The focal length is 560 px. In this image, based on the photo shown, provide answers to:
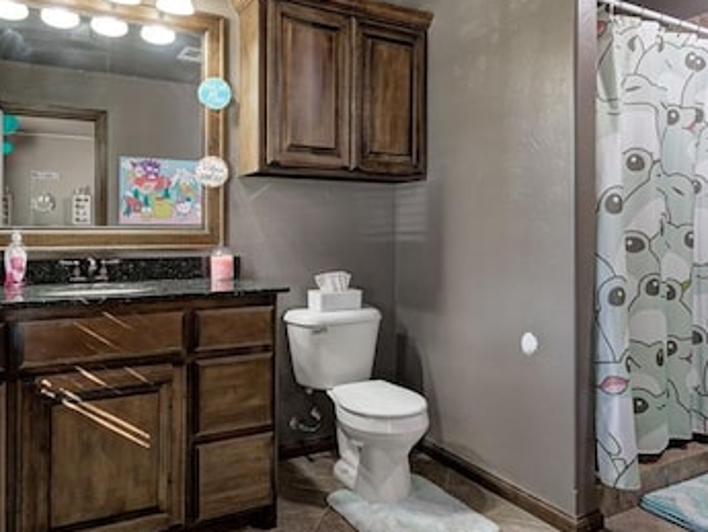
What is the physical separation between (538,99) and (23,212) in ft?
6.61

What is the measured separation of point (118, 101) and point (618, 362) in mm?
2205

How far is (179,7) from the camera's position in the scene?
2226 millimetres

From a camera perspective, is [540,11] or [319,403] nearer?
[540,11]

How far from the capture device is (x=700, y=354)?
2649 mm

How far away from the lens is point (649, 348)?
2.42m

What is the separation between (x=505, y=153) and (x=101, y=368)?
1.72 m

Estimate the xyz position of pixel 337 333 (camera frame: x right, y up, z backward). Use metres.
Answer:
(-0.08, -0.28, -2.40)

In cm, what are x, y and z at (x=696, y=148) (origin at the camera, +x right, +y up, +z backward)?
(149, 52, -259)

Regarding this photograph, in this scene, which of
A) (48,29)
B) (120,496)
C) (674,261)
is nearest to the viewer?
(120,496)

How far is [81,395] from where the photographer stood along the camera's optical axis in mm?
1672

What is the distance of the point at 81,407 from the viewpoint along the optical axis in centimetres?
167

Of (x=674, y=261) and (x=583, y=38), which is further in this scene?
(x=674, y=261)

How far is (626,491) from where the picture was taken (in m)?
2.32

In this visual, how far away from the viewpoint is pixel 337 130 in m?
2.46

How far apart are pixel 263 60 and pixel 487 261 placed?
1266 millimetres

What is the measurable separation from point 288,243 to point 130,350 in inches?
41.7

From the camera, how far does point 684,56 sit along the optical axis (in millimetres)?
2494

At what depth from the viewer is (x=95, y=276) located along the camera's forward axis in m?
2.16

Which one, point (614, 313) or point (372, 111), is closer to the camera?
point (614, 313)

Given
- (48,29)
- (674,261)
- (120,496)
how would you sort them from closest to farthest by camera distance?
(120,496) → (48,29) → (674,261)

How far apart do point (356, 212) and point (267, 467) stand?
1.33 meters

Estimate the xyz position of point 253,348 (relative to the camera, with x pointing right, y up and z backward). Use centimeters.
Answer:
(-37, -29, -199)
